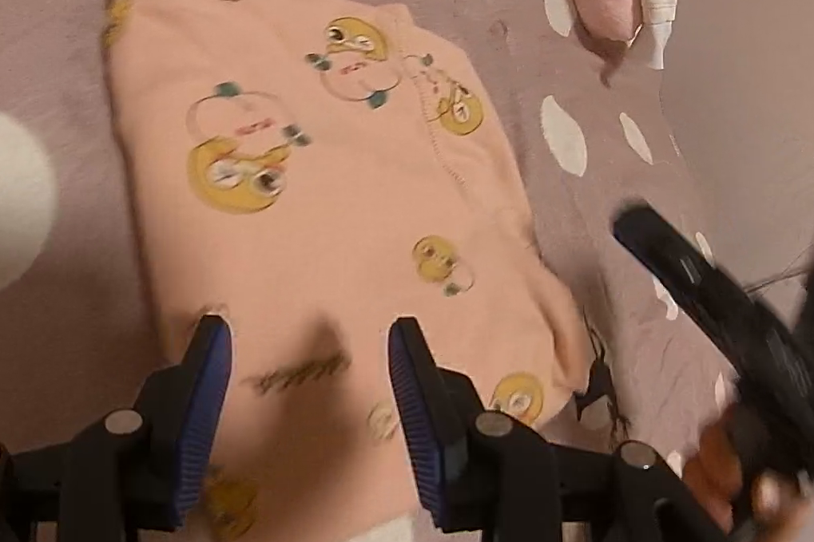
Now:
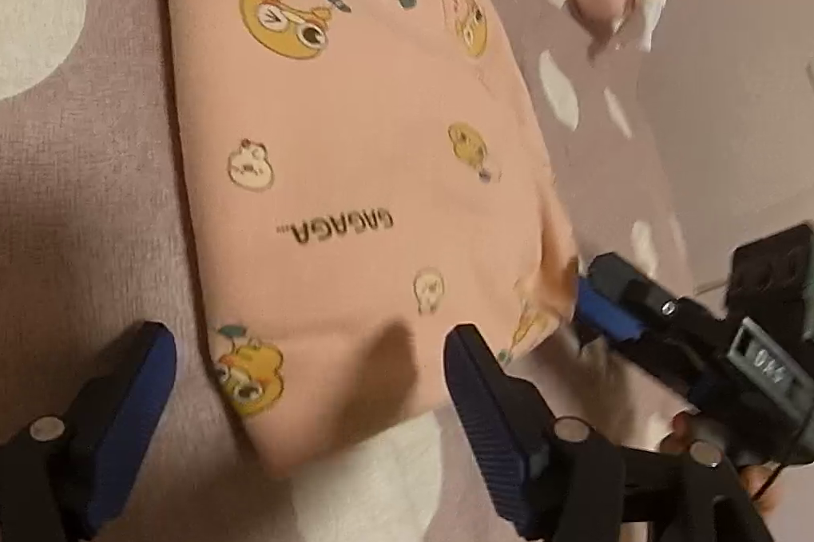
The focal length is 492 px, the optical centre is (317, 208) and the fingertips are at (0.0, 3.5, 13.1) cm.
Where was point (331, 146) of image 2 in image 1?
[286, 297]
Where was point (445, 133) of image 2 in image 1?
[409, 254]
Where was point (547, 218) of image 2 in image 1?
[535, 300]
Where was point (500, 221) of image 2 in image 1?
[468, 332]
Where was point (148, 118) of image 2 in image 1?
[121, 290]
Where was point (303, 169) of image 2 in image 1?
[263, 324]
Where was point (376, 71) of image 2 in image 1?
[334, 204]
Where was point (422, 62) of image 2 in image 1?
[386, 179]
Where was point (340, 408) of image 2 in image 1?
[310, 520]
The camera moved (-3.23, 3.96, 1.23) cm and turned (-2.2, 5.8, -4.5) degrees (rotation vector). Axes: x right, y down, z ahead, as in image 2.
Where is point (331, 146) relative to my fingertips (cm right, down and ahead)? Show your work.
In image 1: (286, 297)
Lens distortion: small
Without the rotation = (286, 297) rotated by (2.2, -5.8, 4.5) degrees = (230, 274)
Disparity in y = 274 - 146 = 128 px
Pixels from centre = 274 - 208 = 66 px
Depth = (focal length * move down - pixels from centre * move ahead) / disparity = (492 * 3.96 - 66 * 1.23) / 128 = (1948.32 - 81.18) / 128 = 1867.14 / 128 = 14.6 cm
Right of the camera = (x - centre x) * depth / focal length = (331 - 317) * 14.6 / 492 = 0.4 cm
Down from the camera = (y - centre y) * depth / focal length = (146 - 208) * 14.6 / 492 = -1.8 cm
Offset = (right, down, depth) - fingertips = (0.4, -1.8, 14.6) - (0.0, 3.5, 13.1) = (0.4, -5.3, 1.5) cm
Between the fingers? no
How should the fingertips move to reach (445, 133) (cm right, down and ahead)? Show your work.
In image 1: (409, 254)
Lens distortion: small
Without the rotation = (409, 254) rotated by (2.2, -5.8, 4.5) degrees = (355, 240)
Disparity in y = 240 - 133 = 107 px
Pixels from centre = 240 - 208 = 32 px
Depth = (focal length * move down - pixels from centre * move ahead) / disparity = (492 * 3.96 - 32 * 1.23) / 107 = (1948.32 - 39.36) / 107 = 1908.96 / 107 = 17.8 cm
Right of the camera ≈ 4.8 cm
Down from the camera ≈ -2.8 cm
Offset = (right, down, depth) - fingertips = (4.8, -2.8, 17.8) - (0.0, 3.5, 13.1) = (4.8, -6.3, 4.7) cm
Between the fingers? no
